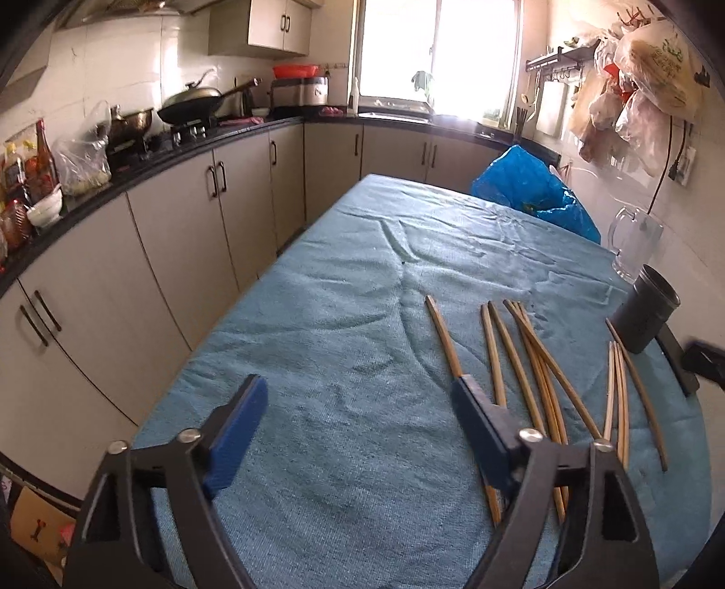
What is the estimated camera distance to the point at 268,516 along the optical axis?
0.12m

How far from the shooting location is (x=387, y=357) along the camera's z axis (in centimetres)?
22.7

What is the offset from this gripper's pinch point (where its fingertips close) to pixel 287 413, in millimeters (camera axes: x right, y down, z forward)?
(-50, 42, 50)

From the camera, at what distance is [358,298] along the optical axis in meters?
0.28

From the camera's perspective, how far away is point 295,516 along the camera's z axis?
0.419ft

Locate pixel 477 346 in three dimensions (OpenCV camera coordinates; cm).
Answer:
(11.0, 4.0, 24.4)

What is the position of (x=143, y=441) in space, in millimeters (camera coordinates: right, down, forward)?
(-164, 105, 143)

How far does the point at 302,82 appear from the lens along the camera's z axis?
1.14 meters

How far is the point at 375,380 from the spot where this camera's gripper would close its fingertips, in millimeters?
83

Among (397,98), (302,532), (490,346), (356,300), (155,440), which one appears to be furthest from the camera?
(397,98)

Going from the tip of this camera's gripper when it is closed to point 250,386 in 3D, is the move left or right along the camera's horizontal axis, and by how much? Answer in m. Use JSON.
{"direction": "left", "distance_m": 0.043}

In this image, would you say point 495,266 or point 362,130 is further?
point 362,130

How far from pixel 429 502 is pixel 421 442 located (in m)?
0.04

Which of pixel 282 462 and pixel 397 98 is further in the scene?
pixel 397 98

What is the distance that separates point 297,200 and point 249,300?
1503mm

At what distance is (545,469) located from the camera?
0.05 meters

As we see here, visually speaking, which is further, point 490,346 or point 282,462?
point 490,346

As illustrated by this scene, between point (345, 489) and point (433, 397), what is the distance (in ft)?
0.32

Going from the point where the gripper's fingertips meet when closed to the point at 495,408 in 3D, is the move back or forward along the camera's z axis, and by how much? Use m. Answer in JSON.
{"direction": "back", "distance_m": 0.045}

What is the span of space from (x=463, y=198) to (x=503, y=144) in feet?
3.33

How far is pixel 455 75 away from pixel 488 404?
218.8cm

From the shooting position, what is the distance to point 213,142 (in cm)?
78.7

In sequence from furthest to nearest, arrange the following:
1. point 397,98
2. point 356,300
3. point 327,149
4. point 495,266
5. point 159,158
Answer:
point 397,98
point 327,149
point 159,158
point 495,266
point 356,300

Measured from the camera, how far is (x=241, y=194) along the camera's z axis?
1057 millimetres

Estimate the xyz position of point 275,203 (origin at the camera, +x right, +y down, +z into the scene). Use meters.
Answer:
(-0.448, -0.528, 1.358)

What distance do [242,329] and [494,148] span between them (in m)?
1.50

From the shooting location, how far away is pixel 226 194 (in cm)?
96.3
